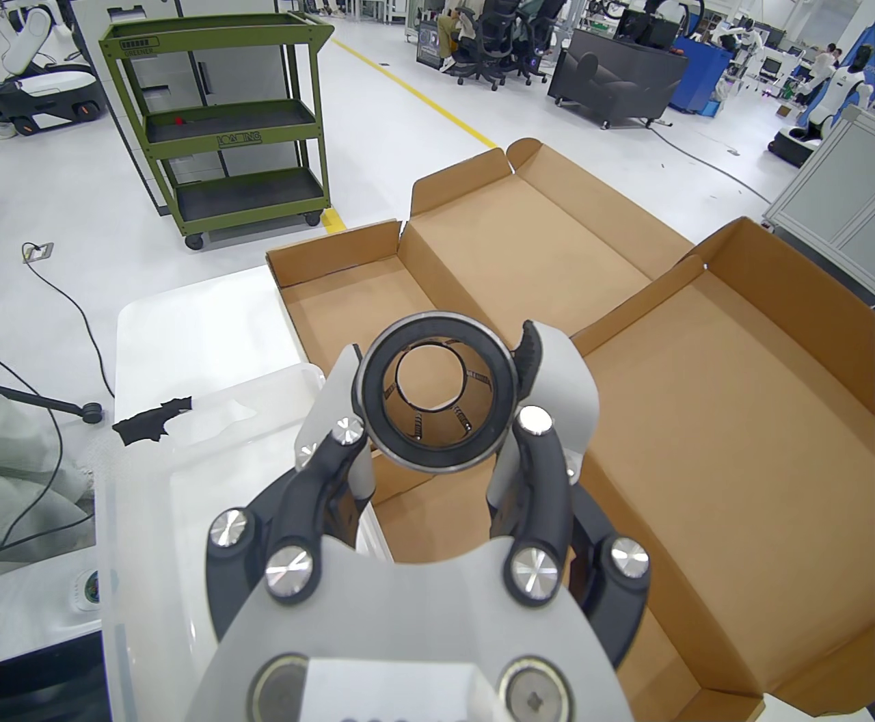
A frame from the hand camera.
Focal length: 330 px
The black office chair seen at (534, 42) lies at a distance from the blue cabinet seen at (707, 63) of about 157.0 centimeters.
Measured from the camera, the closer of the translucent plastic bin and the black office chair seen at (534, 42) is the translucent plastic bin.
